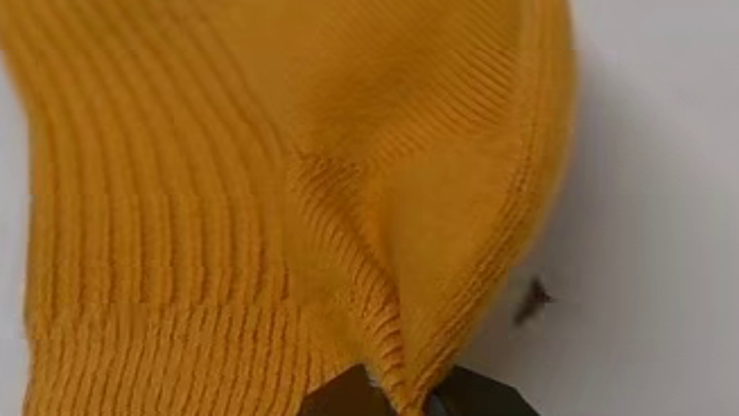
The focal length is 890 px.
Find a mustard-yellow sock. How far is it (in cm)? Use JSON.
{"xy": [285, 32], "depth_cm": 13.5}
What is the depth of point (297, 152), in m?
0.120
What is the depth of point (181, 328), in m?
0.111
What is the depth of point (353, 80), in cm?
12.4
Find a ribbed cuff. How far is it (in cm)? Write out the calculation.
Position in the image: (215, 376)
Edges: (26, 404), (344, 358)
Apparent size = √((344 - 26)² + (404 - 358)²) = 321 px
True size ≈ 4.0 cm
Distance = focal length × true size / apparent size = 890 × 4.0 / 321 = 11.1 cm
